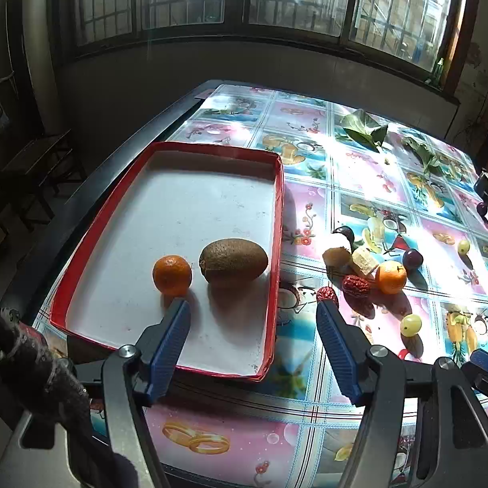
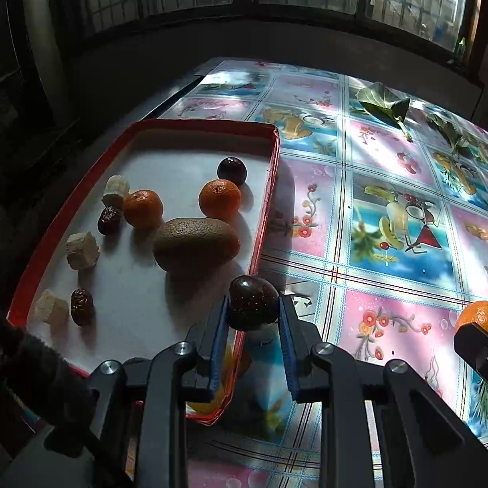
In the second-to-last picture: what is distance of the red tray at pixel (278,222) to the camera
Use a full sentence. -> The depth at the red tray at pixel (278,222) is 26 centimeters.
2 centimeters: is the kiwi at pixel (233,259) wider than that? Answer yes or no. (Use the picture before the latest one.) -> Yes
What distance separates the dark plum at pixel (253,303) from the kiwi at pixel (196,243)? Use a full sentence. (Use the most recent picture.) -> The direct distance between the dark plum at pixel (253,303) and the kiwi at pixel (196,243) works out to 7 centimeters.
